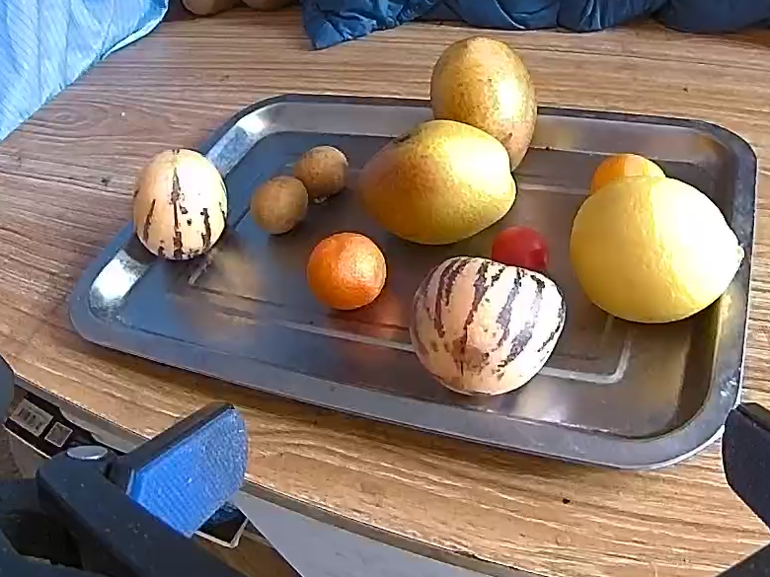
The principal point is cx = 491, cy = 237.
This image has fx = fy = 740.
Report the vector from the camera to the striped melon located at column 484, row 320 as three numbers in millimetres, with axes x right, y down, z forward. 0, 29, 239
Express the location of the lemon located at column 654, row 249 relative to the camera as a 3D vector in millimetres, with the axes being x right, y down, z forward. 59, 6, 255
